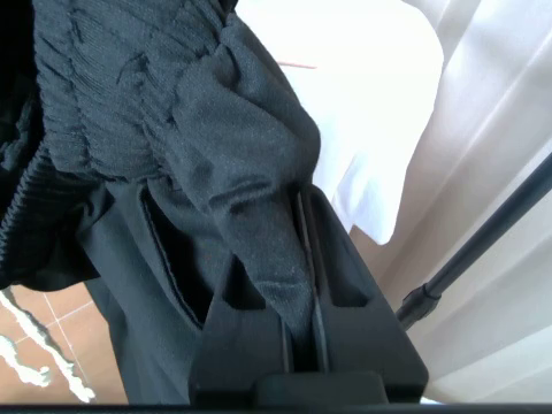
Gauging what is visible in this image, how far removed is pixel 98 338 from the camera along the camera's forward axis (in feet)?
3.804

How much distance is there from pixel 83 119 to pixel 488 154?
2.462ft

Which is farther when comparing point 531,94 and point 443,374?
point 443,374

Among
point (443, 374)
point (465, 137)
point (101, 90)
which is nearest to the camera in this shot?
point (101, 90)

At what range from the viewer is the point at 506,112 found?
0.654 meters

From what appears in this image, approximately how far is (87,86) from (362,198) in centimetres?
56.8

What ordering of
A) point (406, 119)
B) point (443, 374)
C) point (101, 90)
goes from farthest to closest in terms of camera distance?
1. point (443, 374)
2. point (406, 119)
3. point (101, 90)

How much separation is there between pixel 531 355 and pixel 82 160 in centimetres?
98.8

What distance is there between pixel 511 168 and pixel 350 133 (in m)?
0.333

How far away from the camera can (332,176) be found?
62.1 cm

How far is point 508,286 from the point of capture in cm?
80.9

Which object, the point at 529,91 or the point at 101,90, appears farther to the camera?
the point at 529,91

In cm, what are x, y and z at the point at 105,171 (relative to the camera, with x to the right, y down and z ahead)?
(-5.5, -1.1, 11.6)

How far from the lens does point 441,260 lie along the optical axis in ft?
2.893

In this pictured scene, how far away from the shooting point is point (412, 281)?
0.995 m

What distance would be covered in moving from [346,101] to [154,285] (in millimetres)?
445

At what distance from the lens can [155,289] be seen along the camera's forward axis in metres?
0.133

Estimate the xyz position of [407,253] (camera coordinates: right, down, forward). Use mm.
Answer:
(344, 122, 989)

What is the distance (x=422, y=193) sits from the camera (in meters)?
0.868

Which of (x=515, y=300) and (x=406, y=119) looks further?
(x=515, y=300)

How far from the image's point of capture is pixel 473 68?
0.653m

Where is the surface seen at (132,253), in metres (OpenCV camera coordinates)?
(-0.054, 0.018, 0.137)

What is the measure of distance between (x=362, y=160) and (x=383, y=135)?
55 millimetres
